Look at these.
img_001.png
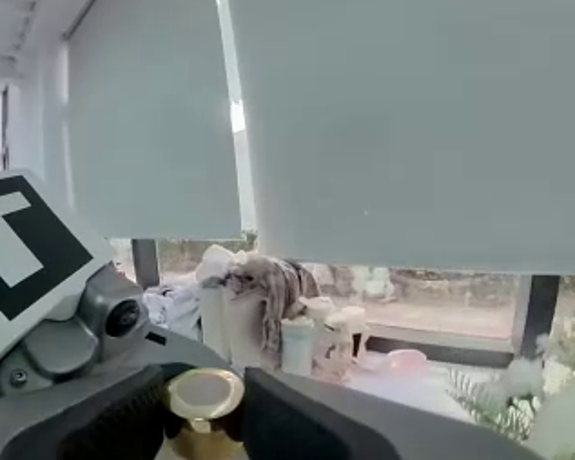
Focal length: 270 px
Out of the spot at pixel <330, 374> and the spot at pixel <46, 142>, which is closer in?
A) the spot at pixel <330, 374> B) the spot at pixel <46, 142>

A

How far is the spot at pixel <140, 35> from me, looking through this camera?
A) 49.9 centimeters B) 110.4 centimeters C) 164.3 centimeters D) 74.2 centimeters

B

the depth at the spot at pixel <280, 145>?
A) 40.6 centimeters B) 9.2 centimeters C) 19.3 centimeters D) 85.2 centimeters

D

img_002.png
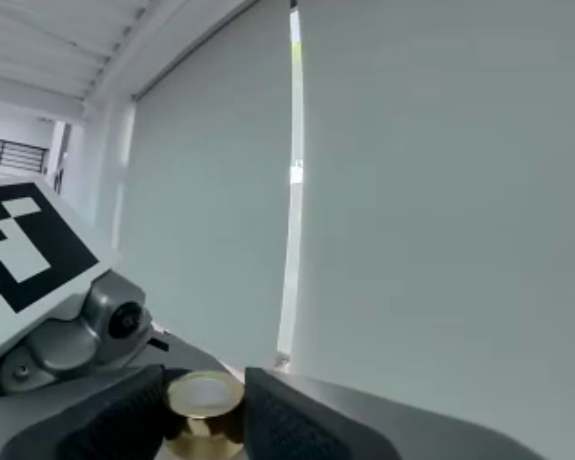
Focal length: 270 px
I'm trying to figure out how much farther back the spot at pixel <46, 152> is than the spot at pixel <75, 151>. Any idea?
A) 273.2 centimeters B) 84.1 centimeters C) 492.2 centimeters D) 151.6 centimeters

A

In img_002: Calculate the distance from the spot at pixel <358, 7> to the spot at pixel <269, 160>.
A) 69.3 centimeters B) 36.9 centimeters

A

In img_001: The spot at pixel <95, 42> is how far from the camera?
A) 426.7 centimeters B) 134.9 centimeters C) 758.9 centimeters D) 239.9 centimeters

B

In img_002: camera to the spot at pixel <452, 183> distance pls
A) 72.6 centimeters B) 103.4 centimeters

A

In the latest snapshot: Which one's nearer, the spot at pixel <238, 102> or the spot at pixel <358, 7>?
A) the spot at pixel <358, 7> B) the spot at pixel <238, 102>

A

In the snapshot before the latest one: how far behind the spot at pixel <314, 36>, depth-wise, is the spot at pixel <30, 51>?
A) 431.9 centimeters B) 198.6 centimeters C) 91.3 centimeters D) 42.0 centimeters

C

